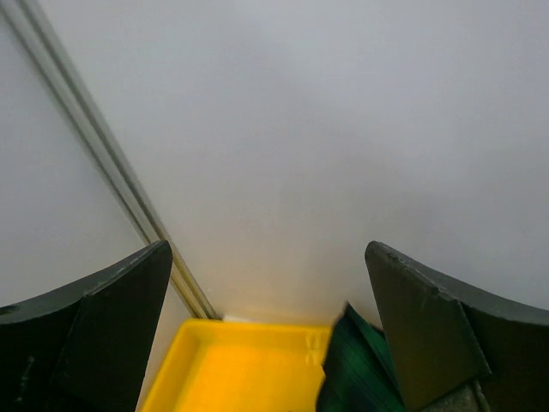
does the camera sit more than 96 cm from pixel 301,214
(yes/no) No
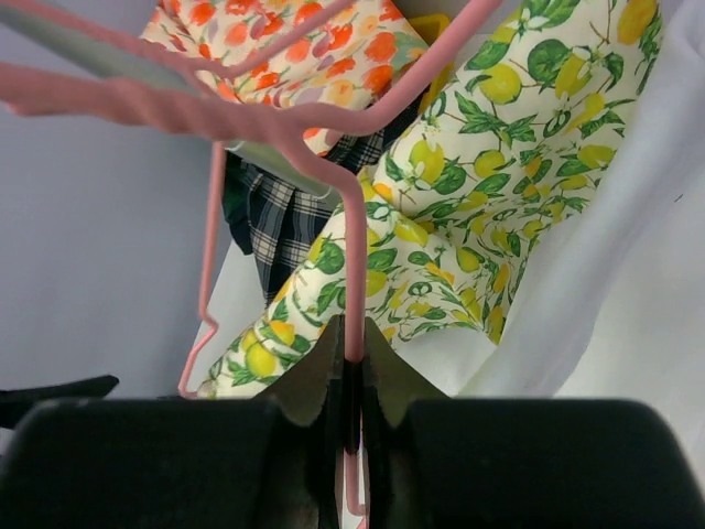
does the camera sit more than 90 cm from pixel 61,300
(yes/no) No
